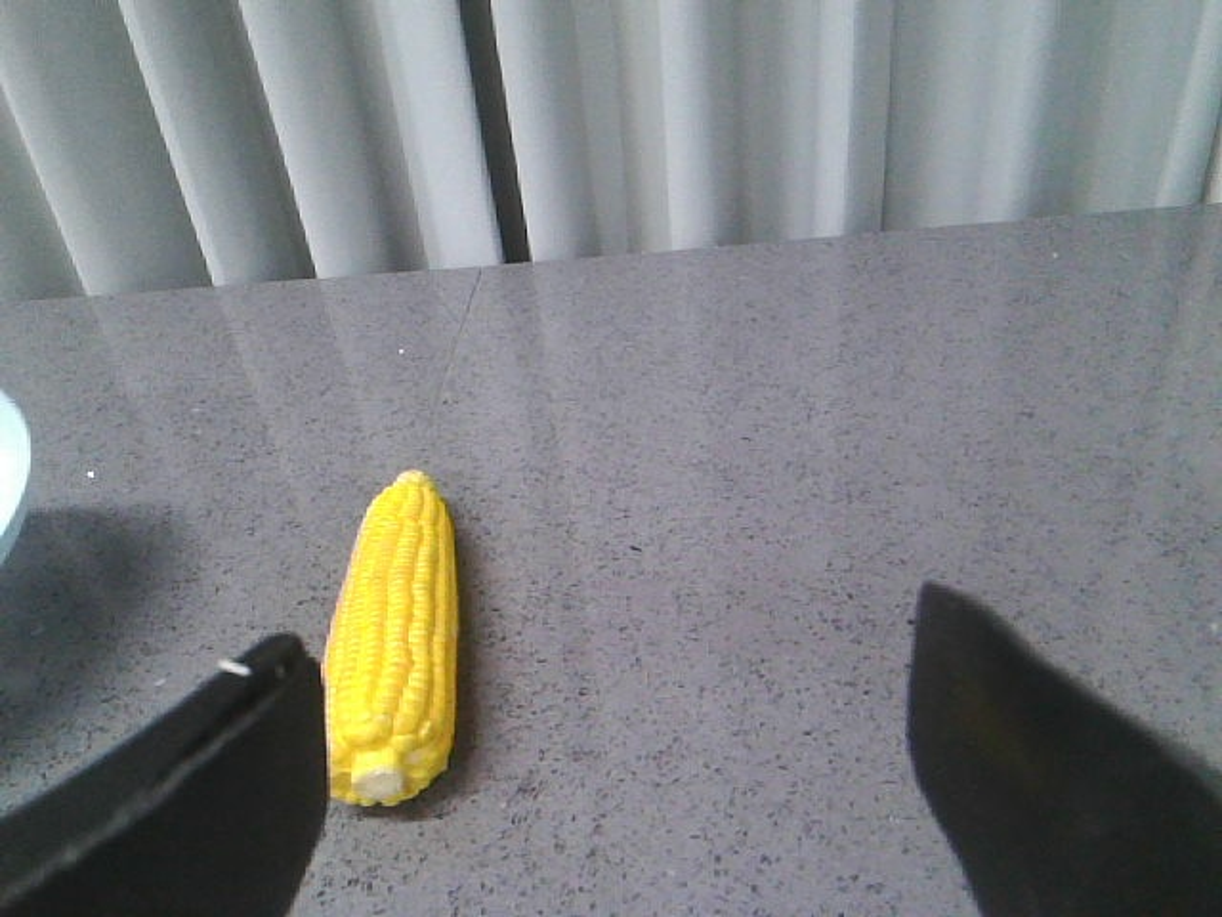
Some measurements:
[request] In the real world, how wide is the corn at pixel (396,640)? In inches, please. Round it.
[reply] Maybe 2 in.
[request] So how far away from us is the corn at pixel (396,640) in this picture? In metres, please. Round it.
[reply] It's roughly 0.34 m from the lens.
